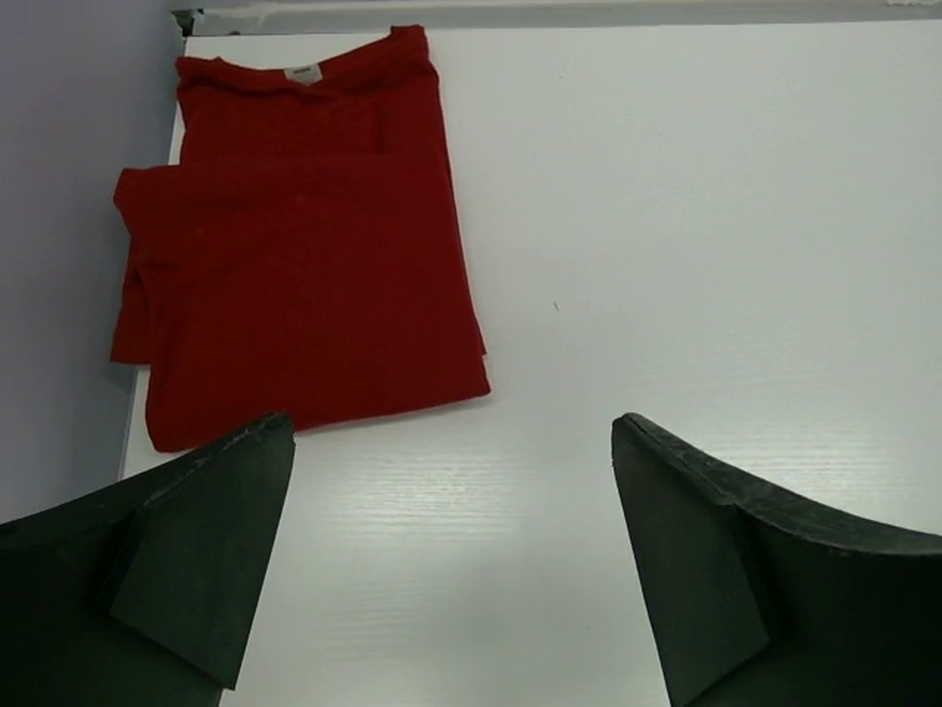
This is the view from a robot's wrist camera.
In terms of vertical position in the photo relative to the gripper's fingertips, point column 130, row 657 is further down.
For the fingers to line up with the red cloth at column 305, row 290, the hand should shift 4.2 inches to the left.
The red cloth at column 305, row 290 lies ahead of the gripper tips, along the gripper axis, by 7.7 inches.
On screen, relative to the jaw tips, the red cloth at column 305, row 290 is higher.
